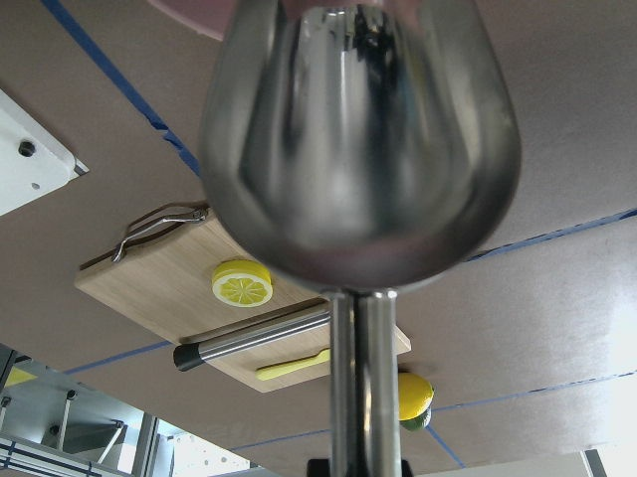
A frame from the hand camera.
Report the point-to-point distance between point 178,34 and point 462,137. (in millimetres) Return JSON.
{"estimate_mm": 246}

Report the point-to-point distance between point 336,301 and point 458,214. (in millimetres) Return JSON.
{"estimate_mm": 39}

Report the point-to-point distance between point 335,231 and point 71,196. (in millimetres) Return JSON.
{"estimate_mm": 366}

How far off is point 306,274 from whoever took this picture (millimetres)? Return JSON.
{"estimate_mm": 115}

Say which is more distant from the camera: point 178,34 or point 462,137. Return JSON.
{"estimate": "point 178,34"}

